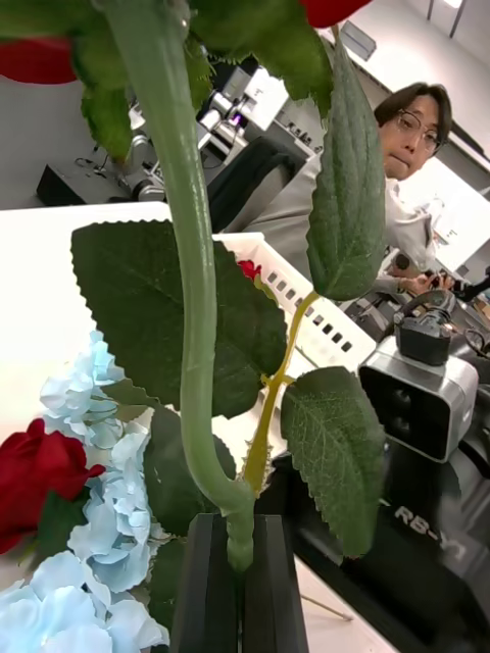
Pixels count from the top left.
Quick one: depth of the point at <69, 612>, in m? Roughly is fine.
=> 0.20
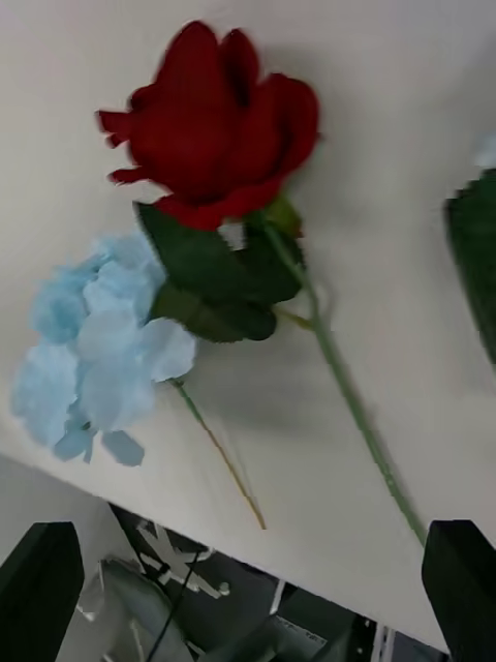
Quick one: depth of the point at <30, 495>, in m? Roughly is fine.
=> 2.50
